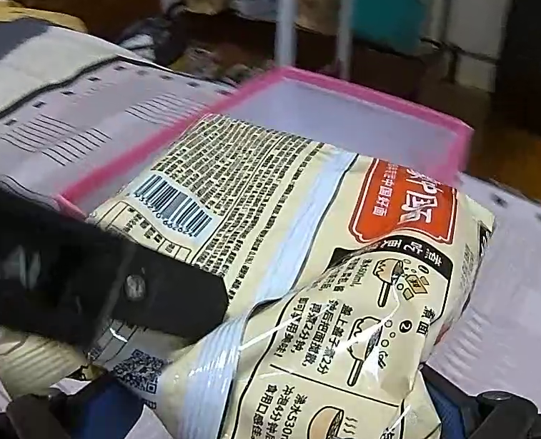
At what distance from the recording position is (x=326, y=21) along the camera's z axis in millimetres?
1575

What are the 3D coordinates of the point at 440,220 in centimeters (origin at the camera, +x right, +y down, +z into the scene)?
(5.4, 0.0, 16.3)

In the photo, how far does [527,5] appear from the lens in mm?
1317

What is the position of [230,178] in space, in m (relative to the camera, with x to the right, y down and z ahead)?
(-0.013, -0.014, 0.179)

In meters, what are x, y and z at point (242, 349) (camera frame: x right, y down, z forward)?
(-0.006, 0.030, 0.120)

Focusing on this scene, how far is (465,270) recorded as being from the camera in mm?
152

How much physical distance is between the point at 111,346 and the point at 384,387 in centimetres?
6.3

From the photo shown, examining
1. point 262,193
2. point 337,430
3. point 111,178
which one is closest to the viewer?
point 337,430

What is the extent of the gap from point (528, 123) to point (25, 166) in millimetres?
1470

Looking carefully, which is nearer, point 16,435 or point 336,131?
point 16,435

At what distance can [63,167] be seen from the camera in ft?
1.90

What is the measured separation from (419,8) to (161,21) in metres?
0.79

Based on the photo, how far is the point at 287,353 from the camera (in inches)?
4.72

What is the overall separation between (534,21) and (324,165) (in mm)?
1473

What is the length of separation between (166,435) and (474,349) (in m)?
0.24

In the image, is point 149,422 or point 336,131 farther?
point 336,131

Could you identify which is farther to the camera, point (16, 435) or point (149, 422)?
point (149, 422)

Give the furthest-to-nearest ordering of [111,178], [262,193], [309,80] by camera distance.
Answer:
1. [309,80]
2. [111,178]
3. [262,193]

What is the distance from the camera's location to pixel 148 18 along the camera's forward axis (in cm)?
136.8

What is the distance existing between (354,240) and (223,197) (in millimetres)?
45

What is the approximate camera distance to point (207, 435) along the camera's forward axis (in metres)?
0.12

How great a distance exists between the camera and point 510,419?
0.273ft

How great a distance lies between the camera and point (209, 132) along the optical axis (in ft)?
0.66
